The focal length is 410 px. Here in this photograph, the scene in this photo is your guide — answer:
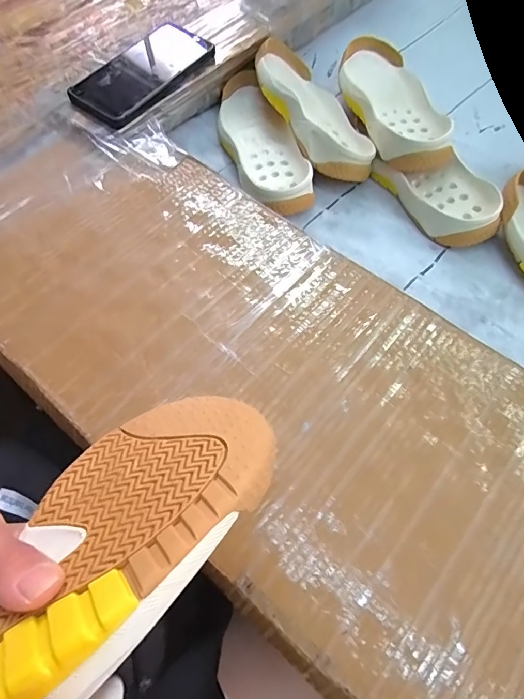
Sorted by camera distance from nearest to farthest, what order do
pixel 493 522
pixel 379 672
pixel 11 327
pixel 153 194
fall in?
pixel 379 672 → pixel 493 522 → pixel 11 327 → pixel 153 194

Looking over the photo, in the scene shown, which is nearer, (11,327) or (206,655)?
(206,655)

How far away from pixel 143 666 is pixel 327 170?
0.467 metres

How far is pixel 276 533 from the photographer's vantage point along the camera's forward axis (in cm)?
27.4

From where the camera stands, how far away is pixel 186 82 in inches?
18.79

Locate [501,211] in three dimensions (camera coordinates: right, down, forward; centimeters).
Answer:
(23.4, -13.6, 40.4)

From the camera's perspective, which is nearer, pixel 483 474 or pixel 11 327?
pixel 483 474

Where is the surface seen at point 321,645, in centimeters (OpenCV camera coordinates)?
(3.6, 17.8, 24.8)

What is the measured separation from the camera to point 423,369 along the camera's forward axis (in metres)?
0.326

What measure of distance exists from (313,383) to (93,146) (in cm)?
34.1

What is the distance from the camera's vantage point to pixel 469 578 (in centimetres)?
26.3

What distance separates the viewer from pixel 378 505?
0.282 m

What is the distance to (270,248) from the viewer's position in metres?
0.383

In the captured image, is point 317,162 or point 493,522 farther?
point 317,162

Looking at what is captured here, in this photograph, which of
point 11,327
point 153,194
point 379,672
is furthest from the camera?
point 153,194

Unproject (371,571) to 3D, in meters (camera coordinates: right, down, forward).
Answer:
(0.070, 0.142, 0.264)

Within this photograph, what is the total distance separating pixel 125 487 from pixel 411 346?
24.6cm

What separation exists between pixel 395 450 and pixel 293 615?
5.02 inches

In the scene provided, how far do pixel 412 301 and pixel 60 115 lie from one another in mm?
423

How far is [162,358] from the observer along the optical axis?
33.4cm

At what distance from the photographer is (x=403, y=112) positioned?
1.579 feet

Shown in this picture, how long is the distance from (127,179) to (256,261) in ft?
0.563

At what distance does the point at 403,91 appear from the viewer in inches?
20.00
